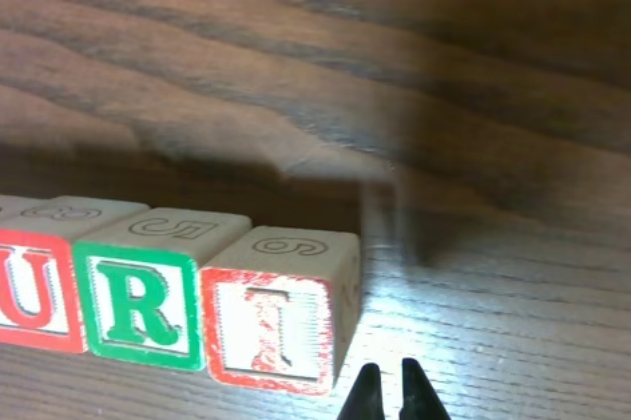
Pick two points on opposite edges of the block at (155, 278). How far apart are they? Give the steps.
True size ≈ 4.0 cm
Edge pixels: (144, 362), (166, 209)
Size in pixels = √((166 - 144)² + (362 - 209)²) = 155 px
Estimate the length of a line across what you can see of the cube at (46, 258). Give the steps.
True size ≈ 3.9 cm
Edge pixels: (38, 346), (52, 200)
Size in pixels = √((52 - 38)² + (346 - 200)²) = 147 px
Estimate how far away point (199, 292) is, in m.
0.09
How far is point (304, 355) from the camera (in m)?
0.10
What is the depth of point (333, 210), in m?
0.12
